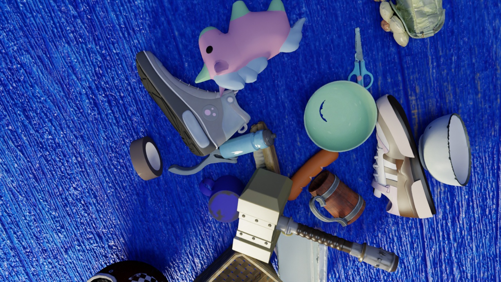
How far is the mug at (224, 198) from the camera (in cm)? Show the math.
Edge pixels: (224, 175), (224, 222)
Actual size parallel to the image plane: about 10.8 cm
Apparent size = 222 - 175 = 47 px
Focal length: about 360 px
Distance from the camera = focal length * actual size / apparent size = 360 * 10.8 / 47 = 82.7 cm
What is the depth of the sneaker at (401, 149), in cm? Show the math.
Edge pixels: (383, 95), (421, 218)
Actual size parallel to the image plane: about 28.6 cm
Apparent size = sqrt((421 - 383)^2 + (218 - 95)^2) = 129 px
Distance from the camera = focal length * actual size / apparent size = 360 * 28.6 / 129 = 79.8 cm
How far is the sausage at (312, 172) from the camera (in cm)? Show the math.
Edge pixels: (288, 200), (337, 152)
Actual size parallel to the image plane: about 15.9 cm
Apparent size = sqrt((337 - 288)^2 + (200 - 152)^2) = 69 px
Distance from the camera = focal length * actual size / apparent size = 360 * 15.9 / 69 = 83.0 cm
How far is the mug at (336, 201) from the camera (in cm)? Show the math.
Edge pixels: (310, 183), (355, 220)
Actual size parallel to the image plane: about 13.3 cm
Apparent size = sqrt((355 - 310)^2 + (220 - 183)^2) = 58 px
Distance from the camera = focal length * actual size / apparent size = 360 * 13.3 / 58 = 82.6 cm
